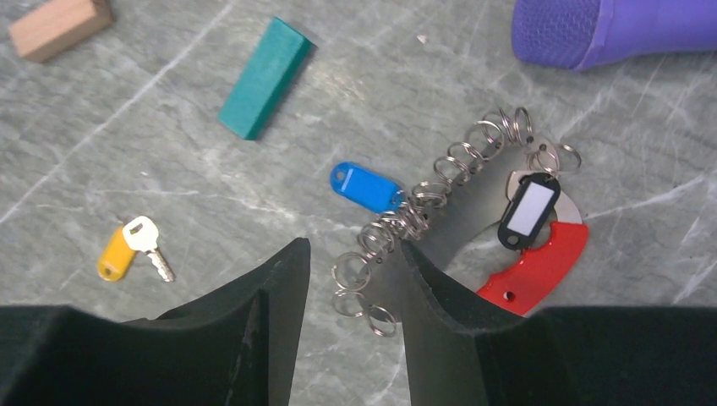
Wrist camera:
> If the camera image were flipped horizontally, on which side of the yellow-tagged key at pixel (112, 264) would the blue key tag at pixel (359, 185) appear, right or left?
Left.
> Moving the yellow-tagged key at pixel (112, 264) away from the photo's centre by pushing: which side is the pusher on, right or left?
Right.
